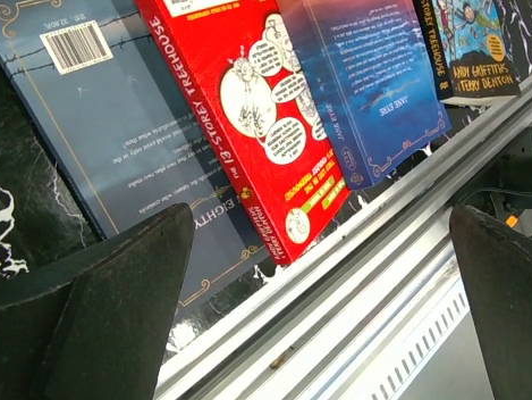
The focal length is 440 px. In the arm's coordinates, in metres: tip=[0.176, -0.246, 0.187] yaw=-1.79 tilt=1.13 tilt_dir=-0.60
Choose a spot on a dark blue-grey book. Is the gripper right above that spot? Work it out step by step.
Dark blue-grey book: pixel (81, 58)
Spot straight below the gripper: (159, 214)
Offset right in the image ≈ -0.055 m
Offset up in the image ≈ 0.088 m
Image right, in the arm's axes = (cos(yaw), sin(yaw)) = (cos(-1.79), sin(-1.79)) = (-0.217, -0.976)
Image up, in the arm's axes = (-sin(yaw), cos(yaw)) = (0.976, -0.217)
Move = offset right * image right + offset up * image up = -0.055 * (-0.217, -0.976) + 0.088 * (0.976, -0.217) = (0.098, 0.035) m
New position = tip + move = (0.176, -0.246) + (0.098, 0.035) = (0.274, -0.211) m
Distance to move = sqrt(0.098^2 + 0.035^2) = 0.104 m
Lined up (within 0.02 m)? 0.104 >= 0.02, so no
